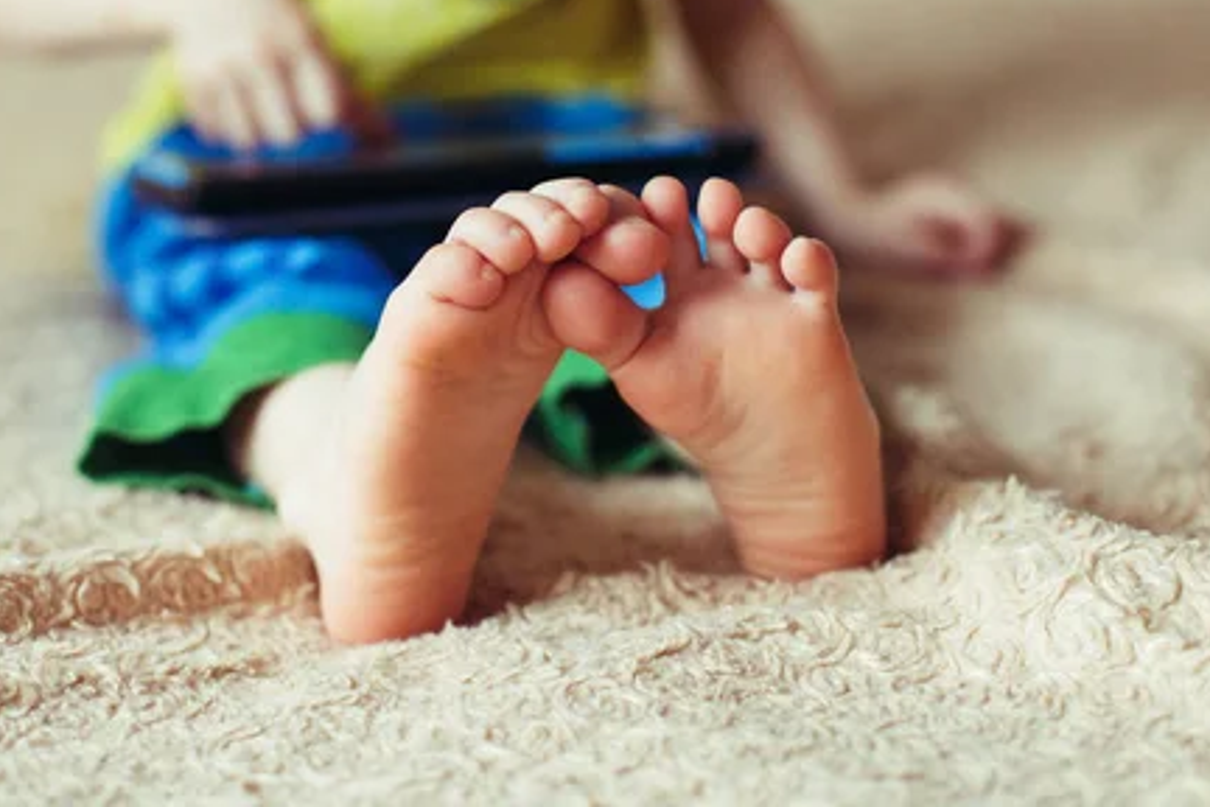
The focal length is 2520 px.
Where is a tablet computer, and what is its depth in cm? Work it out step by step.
Position in the image: (424, 175)
Opposite edges: (138, 197), (754, 147)
Apparent size = sqrt((754 - 138)^2 + (197 - 147)^2) = 618 px
True size ≈ 24.0 cm
Depth = focal length * true size / apparent size = 2520 * 24.0 / 618 = 97.9 cm
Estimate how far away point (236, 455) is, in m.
0.873
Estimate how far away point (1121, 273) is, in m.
1.121
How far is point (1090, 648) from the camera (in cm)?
71.6
